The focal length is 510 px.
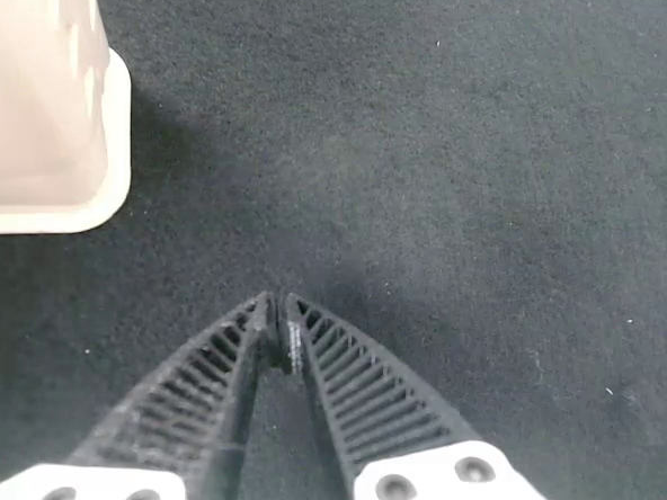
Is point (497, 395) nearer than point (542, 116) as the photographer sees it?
Yes

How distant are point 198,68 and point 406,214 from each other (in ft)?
0.30

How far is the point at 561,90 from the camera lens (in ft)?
0.71

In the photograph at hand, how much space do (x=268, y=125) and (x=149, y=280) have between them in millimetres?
69

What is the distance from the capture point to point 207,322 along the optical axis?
157mm

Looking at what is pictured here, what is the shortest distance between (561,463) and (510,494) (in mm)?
111

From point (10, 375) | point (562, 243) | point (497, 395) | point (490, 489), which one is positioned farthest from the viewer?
point (562, 243)

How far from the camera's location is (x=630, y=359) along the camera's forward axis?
185mm

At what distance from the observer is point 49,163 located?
0.13 metres

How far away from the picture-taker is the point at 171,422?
86 mm

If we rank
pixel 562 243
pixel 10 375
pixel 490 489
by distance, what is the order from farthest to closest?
pixel 562 243, pixel 10 375, pixel 490 489

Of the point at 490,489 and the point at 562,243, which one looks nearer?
the point at 490,489

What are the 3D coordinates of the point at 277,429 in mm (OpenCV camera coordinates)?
(-16, 53, 152)

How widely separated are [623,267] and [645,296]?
0.042 ft

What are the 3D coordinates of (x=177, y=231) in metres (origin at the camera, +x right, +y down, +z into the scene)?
(-0.050, -0.006, 0.164)

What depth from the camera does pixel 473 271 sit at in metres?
0.18

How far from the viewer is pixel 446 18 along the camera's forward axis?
215mm

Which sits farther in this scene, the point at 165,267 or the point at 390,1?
the point at 390,1

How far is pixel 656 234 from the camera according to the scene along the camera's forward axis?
20.4 centimetres

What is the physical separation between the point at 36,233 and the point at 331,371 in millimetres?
108

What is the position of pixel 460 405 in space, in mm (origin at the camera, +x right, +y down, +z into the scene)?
(40, 50, 166)

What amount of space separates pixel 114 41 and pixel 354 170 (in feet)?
0.32

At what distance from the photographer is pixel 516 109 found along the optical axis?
208 millimetres
